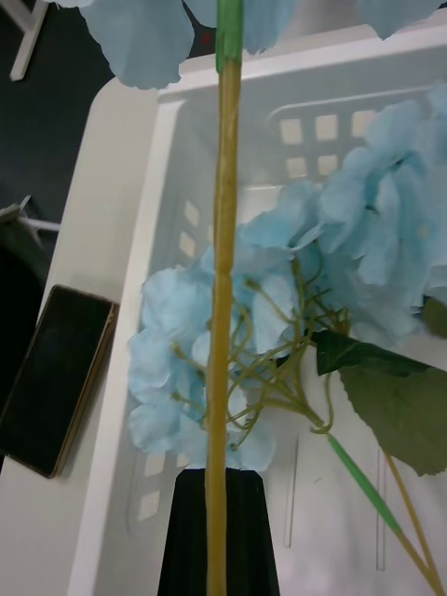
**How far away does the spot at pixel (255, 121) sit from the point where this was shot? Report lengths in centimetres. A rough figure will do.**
The depth is 26 cm.

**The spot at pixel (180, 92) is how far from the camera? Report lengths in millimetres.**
246 mm or so.

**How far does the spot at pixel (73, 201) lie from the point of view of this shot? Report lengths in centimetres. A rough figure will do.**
The camera is 42 cm from the spot at pixel (73, 201).

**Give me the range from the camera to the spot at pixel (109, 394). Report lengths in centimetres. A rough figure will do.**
Its depth is about 21 cm.

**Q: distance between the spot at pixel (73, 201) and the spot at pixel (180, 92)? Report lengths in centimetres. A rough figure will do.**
About 23 cm, straight-line.

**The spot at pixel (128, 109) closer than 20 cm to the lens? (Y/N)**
N

